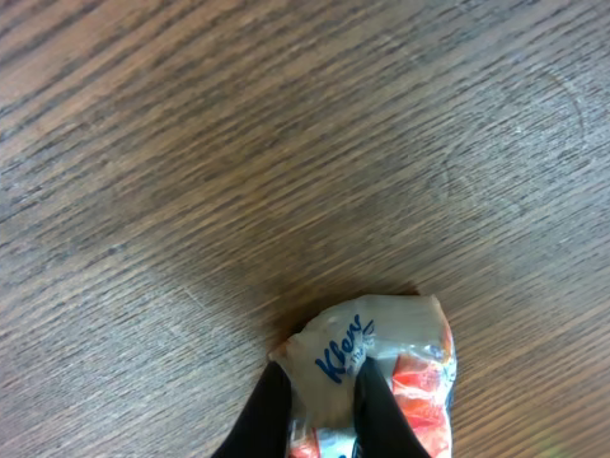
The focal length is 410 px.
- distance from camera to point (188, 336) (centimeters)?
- approximately 9.7 centimeters
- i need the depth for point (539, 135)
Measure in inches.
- approximately 3.6 inches
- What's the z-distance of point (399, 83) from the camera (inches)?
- approximately 3.1 inches
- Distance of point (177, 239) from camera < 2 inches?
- no
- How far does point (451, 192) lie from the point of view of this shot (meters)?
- approximately 0.094 meters
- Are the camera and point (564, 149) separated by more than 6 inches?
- no
